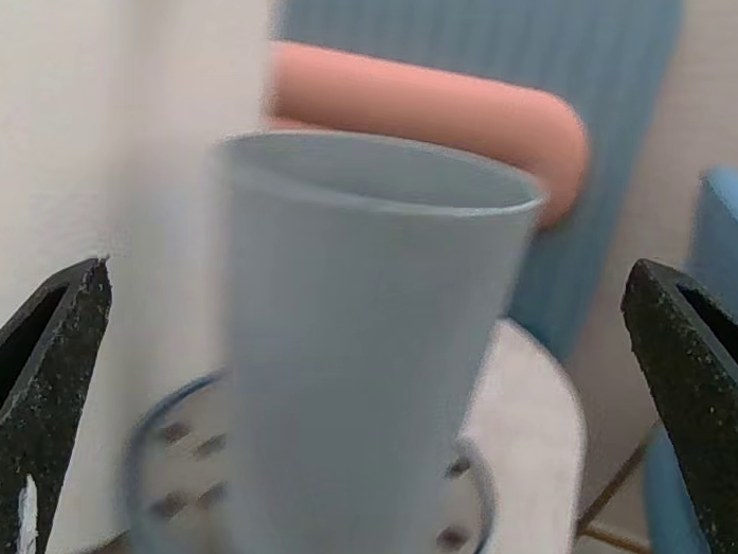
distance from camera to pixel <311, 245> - 5.6 in
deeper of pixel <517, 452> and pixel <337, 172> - Pixel <517, 452>
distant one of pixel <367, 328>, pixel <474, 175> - Pixel <474, 175>
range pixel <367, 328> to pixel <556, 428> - 9.3 in
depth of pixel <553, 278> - 46.9 in
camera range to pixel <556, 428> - 14.1 in
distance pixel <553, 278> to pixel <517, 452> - 35.1 in
